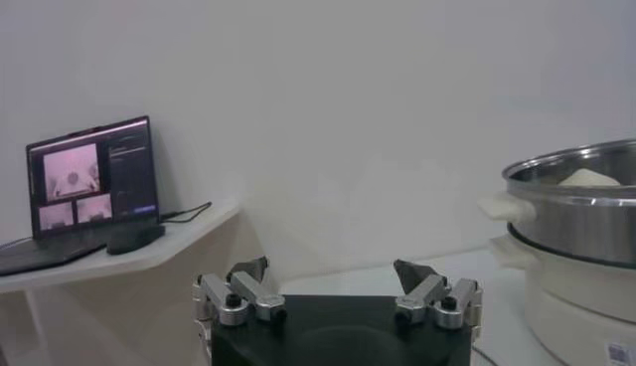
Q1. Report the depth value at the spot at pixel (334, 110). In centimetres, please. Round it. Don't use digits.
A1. seventy-four centimetres

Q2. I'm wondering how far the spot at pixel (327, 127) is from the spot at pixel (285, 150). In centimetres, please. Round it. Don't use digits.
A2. eleven centimetres

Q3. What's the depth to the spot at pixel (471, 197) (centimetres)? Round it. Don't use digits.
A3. seventy-three centimetres

